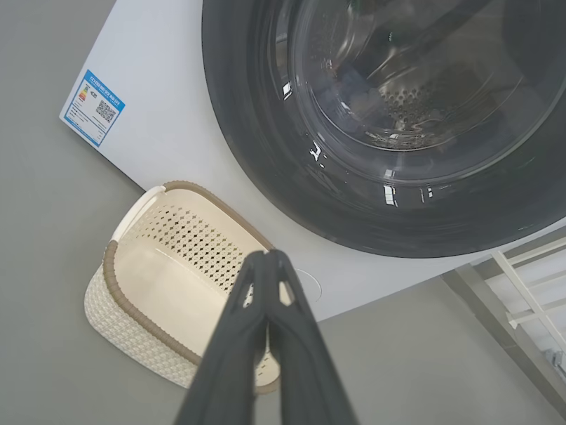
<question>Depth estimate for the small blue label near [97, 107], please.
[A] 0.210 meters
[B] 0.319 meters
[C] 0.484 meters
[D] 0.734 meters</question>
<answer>C</answer>
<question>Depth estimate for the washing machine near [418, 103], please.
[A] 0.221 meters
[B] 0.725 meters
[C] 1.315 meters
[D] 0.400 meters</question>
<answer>D</answer>
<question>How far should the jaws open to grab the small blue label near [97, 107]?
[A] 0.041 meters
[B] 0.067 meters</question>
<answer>B</answer>
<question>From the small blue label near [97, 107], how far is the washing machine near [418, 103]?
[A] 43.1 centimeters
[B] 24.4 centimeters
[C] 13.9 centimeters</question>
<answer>A</answer>
